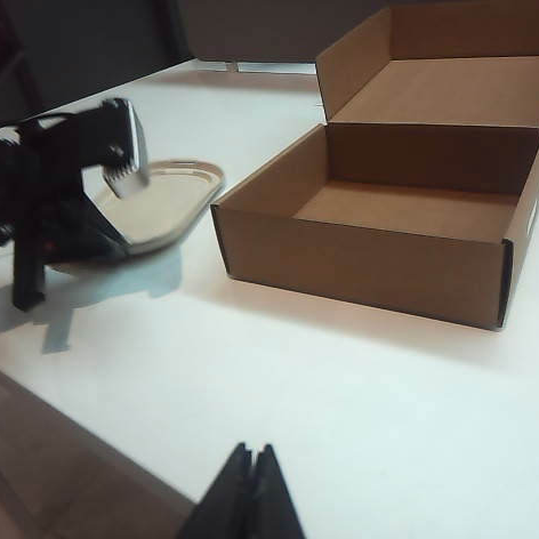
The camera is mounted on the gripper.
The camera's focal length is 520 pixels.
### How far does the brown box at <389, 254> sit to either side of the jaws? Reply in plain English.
The side-to-side move that centers the gripper on the brown box at <389, 254> is 5.7 centimetres to the right.

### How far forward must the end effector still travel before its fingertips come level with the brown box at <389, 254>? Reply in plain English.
The remaining forward travel before the fingers are even with the brown box at <389, 254> is 21.3 centimetres.

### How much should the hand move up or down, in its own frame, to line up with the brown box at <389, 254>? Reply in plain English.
The up/down offset of the brown box at <389, 254> from the tool axis, in the gripper's own frame, is 7.9 centimetres down.

